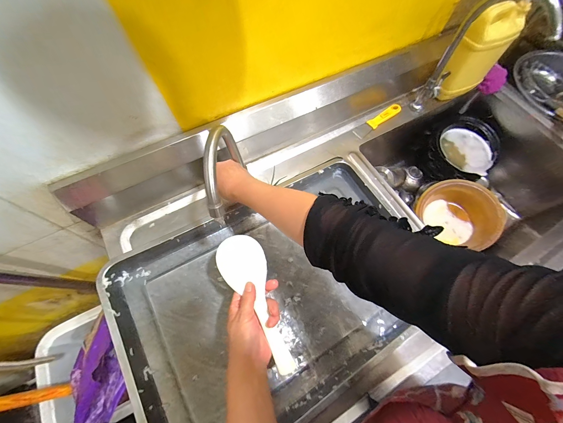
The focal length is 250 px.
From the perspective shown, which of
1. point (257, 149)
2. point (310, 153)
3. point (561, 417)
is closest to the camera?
point (561, 417)

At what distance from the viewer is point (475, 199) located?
706 mm

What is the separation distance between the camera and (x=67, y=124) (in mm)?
370

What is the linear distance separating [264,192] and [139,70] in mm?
251

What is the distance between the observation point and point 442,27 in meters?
0.646

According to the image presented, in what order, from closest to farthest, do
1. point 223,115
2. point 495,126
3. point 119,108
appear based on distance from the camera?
point 119,108
point 223,115
point 495,126

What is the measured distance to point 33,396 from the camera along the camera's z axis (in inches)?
25.12

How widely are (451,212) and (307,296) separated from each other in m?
0.564

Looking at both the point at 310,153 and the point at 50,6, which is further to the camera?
the point at 310,153

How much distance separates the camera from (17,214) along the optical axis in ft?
1.467

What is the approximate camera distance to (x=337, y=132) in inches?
27.08

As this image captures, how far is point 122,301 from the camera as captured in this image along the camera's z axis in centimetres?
46.9

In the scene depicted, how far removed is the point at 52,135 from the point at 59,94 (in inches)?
2.72

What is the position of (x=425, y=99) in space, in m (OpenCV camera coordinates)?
(0.408, -0.319, 0.707)

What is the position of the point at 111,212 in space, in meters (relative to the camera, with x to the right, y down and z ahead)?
(-0.369, 0.001, 0.540)

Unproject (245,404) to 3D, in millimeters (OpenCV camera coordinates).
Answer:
(-45, 239, 309)

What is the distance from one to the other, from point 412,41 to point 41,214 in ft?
3.000

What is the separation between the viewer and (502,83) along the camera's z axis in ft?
2.543

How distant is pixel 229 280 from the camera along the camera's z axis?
1.320 ft

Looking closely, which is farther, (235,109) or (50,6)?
(235,109)

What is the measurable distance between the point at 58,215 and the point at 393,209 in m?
0.717

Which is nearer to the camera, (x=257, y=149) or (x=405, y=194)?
(x=257, y=149)

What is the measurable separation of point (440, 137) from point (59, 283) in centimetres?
117.1
